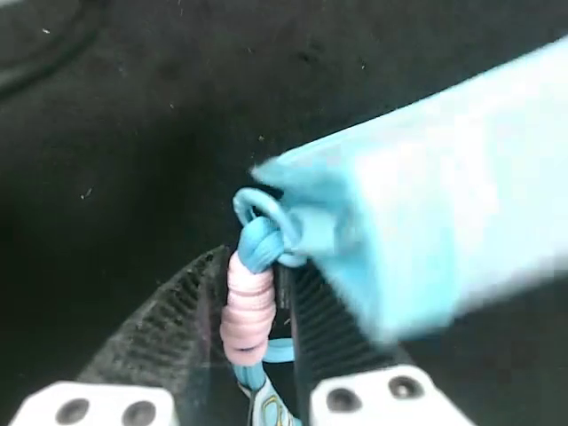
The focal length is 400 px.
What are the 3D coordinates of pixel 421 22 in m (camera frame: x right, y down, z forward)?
(0.061, -0.089, 0.187)

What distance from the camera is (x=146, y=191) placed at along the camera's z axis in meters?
0.15

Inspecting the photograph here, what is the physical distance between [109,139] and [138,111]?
16 mm

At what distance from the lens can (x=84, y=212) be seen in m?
0.15

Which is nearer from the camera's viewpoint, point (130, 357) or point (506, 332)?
point (130, 357)

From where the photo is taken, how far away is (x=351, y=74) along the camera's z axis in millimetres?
176

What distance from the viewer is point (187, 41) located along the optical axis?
0.17m

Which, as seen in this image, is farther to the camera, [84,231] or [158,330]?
[84,231]

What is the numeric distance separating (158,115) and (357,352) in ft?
0.39

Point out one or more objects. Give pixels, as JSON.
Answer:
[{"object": "pouch", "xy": [426, 231]}]

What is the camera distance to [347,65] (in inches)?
6.96

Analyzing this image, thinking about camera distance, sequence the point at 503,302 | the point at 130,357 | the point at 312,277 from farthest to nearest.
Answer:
the point at 503,302 → the point at 312,277 → the point at 130,357

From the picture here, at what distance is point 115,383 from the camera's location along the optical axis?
0.08m

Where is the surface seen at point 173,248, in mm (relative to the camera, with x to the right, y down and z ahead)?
(-44, 13, 151)

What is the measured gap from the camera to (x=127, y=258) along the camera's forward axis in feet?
0.48

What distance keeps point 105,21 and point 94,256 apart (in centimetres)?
9.4

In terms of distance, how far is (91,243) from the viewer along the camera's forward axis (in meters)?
0.15
